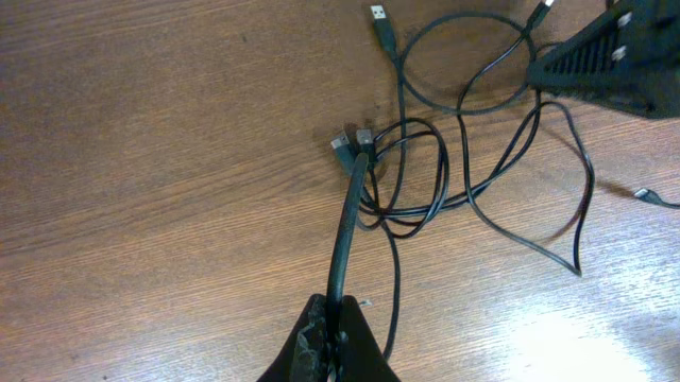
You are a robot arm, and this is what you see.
The estimated depth of the spot at pixel [330, 180] from the camera is 11 inches.
The direct distance between the spot at pixel [617, 257] and the spot at pixel [550, 107] works out to 5 inches.
The range from the camera to the spot at pixel [617, 257] is 11 inches.
From the viewpoint of this photo, the spot at pixel [553, 36] is 12 inches away.
The camera sees the spot at pixel [428, 190] at a depth of 11 inches.
The estimated distance from the spot at pixel [428, 190] to the spot at pixel [546, 127] is 5 inches.
The spot at pixel [190, 24] lies at roughly 12 inches from the camera.
In this image, the depth of the spot at pixel [550, 107] is roughly 11 inches.
